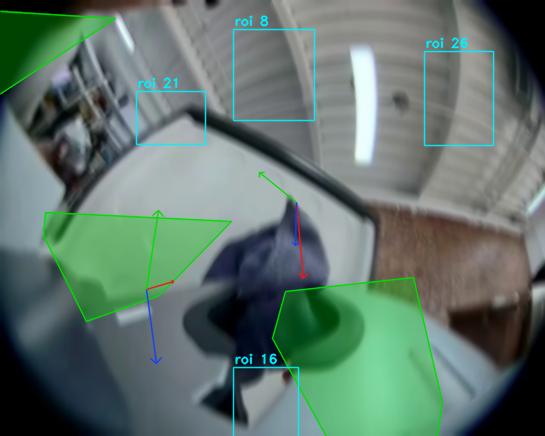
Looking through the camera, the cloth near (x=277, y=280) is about 0.07 m away.
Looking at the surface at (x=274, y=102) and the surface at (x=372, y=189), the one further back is the surface at (x=372, y=189).
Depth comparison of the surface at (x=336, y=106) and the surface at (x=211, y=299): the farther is the surface at (x=336, y=106).
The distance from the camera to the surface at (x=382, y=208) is 1.49 m.
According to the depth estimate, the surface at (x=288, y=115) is 1.52 m from the camera.
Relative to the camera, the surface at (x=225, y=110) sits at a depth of 1.76 m.
